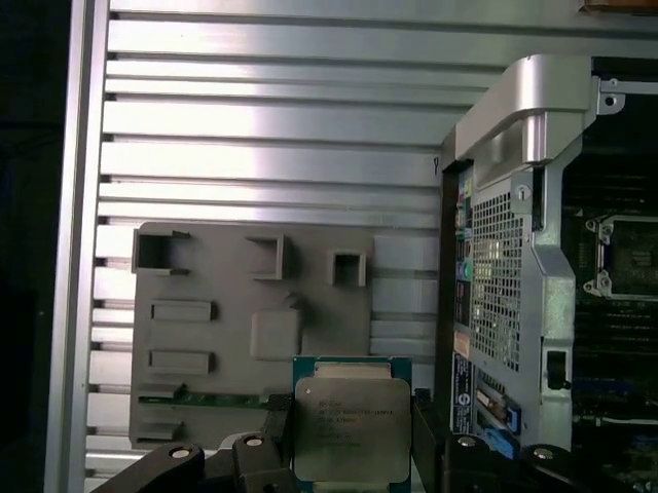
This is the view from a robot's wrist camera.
Prompt: Which is more close to camera, the surface at column 79, row 109 or the cpu near column 350, row 429?
(A) the surface at column 79, row 109
(B) the cpu near column 350, row 429
Response: (B) the cpu near column 350, row 429

Prompt: How far is the surface at column 436, row 53 located from the cpu near column 350, row 429?
(A) 36.4cm
(B) 25.4cm
(C) 17.7cm
(D) 12.3cm
Response: (A) 36.4cm

Prompt: Would the surface at column 512, row 22 be more than 20cm from the camera in this shot?
(A) No
(B) Yes
Response: (B) Yes

